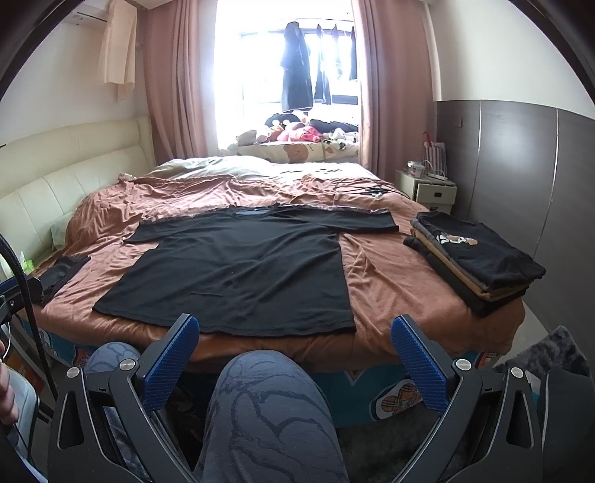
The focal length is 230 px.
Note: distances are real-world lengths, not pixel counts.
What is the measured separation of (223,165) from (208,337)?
129.1cm

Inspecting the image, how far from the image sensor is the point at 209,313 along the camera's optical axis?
40.5 cm

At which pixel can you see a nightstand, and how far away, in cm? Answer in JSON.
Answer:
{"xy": [428, 190], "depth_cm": 148.3}

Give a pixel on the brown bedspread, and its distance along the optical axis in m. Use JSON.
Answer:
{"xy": [391, 282], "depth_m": 0.474}

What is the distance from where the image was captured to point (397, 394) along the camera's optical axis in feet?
1.341

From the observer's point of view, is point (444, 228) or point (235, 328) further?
point (444, 228)

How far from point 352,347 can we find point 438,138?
2.167 meters

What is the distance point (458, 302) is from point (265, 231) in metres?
0.586

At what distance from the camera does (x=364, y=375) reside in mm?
410

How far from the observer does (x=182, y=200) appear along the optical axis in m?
1.062

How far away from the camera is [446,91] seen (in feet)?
4.491

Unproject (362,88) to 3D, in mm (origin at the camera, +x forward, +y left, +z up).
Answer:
(1492, -563, 1336)

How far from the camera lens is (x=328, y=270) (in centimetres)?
52.1

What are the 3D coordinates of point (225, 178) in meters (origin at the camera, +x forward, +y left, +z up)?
(1.247, 0.399, 0.415)

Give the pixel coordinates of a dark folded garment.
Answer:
(61,273)

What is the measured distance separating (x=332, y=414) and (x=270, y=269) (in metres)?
0.385

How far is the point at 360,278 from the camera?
1.628 ft

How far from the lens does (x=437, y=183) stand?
1480 millimetres

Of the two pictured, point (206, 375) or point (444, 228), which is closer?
point (206, 375)

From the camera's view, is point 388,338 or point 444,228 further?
point 444,228

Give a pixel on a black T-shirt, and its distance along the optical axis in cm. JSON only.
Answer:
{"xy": [245, 275], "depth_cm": 51.6}
